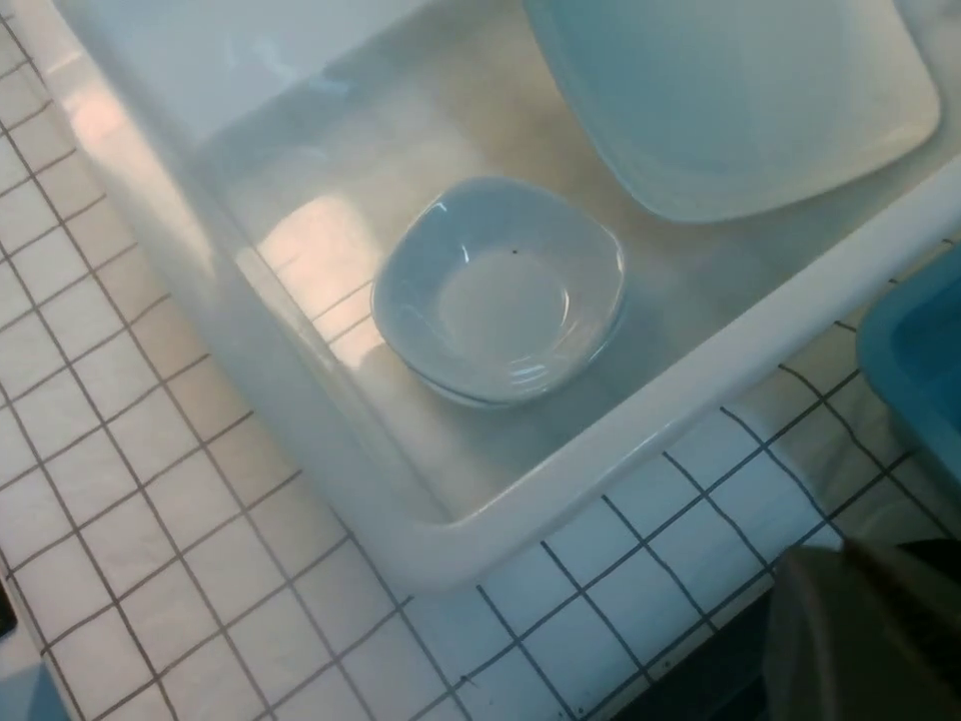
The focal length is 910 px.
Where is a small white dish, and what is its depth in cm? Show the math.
Position in the image: (499, 291)
Opposite edges: (436, 389), (564, 201)
Span in pixels = √((564 - 436)² + (389 - 201)²) = 227 px
Real span ≈ 12.8 cm
Distance from the camera = focal length × real span / span in pixels = 910 × 12.8 / 227 = 51.3 cm
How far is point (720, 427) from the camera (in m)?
0.473
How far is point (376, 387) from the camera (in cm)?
50.6
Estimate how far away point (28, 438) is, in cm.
52.1
